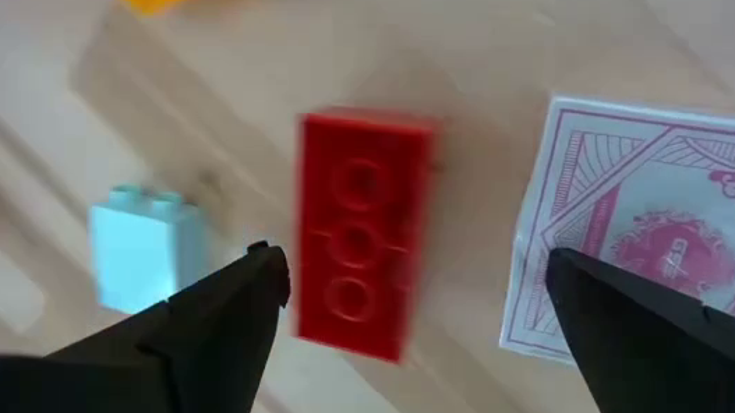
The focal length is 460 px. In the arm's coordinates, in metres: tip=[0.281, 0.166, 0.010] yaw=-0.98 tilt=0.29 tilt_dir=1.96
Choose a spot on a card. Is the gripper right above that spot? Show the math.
Card: pixel (668, 249)
Where the gripper would land: (436, 229)
Offset right in the image ≈ 0.059 m
Offset up in the image ≈ 0.001 m
Image right, in the arm's axes = (cos(yaw), sin(yaw)) = (cos(-0.98), sin(-0.98)) = (0.557, -0.830)
Image up, in the arm's axes = (-sin(yaw), cos(yaw)) = (0.830, 0.557)
Move = offset right × image right + offset up × image up = 0.059 × (0.557, -0.830) + 0.001 × (0.830, 0.557) = (0.034, -0.048) m
Goal = tip + move = (0.281, 0.166) + (0.034, -0.048) = (0.315, 0.118) m
Length of the move = √(0.034² + (-0.048)²) = 0.059 m
Lined up (within 0.02 m)? 0.059 ≥ 0.02, so no
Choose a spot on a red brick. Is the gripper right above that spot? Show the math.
Red brick: pixel (359, 249)
Where the gripper would land: (436, 229)
Offset right in the image ≈ -0.017 m
Offset up in the image ≈ 0.000 m
Image right, in the arm's axes = (cos(yaw), sin(yaw)) = (cos(-0.98), sin(-0.98)) = (0.557, -0.830)
Image up, in the arm's axes = (-sin(yaw), cos(yaw)) = (0.830, 0.557)
Move = offset right × image right + offset up × image up = -0.017 × (0.557, -0.830) + 0.000 × (0.830, 0.557) = (-0.009, 0.014) m
Goal = tip + move = (0.281, 0.166) + (-0.009, 0.014) = (0.272, 0.180) m
Length of the move = √((-0.009)² + 0.014²) = 0.017 m
Lined up (within 0.02 m)? 0.017 < 0.02, so yes
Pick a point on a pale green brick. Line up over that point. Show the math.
Pale green brick: pixel (140, 256)
Where the gripper would land: (436, 229)
Offset right in the image ≈ -0.091 m
Offset up in the image ≈ -0.014 m
Image right, in the arm's axes = (cos(yaw), sin(yaw)) = (cos(-0.98), sin(-0.98)) = (0.557, -0.830)
Image up, in the arm's axes = (-sin(yaw), cos(yaw)) = (0.830, 0.557)
Move = offset right × image right + offset up × image up = -0.091 × (0.557, -0.830) + (-0.014) × (0.830, 0.557) = (-0.062, 0.068) m
Goal = tip + move = (0.281, 0.166) + (-0.062, 0.068) = (0.219, 0.234) m
Length of the move = √((-0.062)² + 0.068²) = 0.092 m
Already lined up (within 0.02 m)? 0.092 ≥ 0.02, so no
